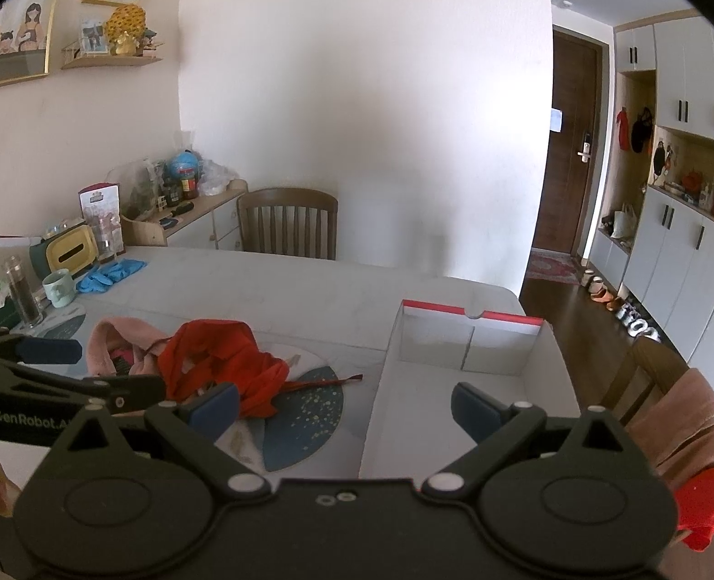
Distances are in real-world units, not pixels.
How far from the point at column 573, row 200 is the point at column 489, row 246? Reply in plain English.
The vector from the point at column 489, row 246 to the point at column 573, row 200 has a length of 1.96 meters.
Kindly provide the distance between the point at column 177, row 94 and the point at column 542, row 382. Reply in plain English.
The distance of the point at column 177, row 94 from the point at column 542, row 382 is about 1.73 meters.
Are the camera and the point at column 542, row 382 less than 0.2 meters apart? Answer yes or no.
No.
